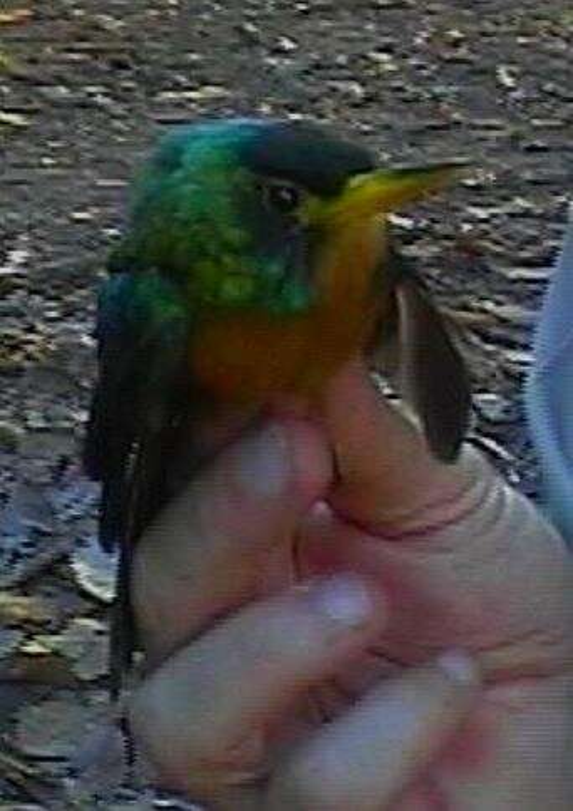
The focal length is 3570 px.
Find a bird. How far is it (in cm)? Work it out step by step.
Location: (255, 304)
Edge pixels: (114, 691), (371, 158)
Apparent span = √((371 − 114)² + (691 − 158)²) = 592 px
Real span ≈ 10.8 cm
Distance = focal length × real span ÷ apparent span = 3570 × 10.8 ÷ 592 = 65.1 cm
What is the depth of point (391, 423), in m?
0.679
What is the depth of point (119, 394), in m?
0.667
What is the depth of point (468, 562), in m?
0.713
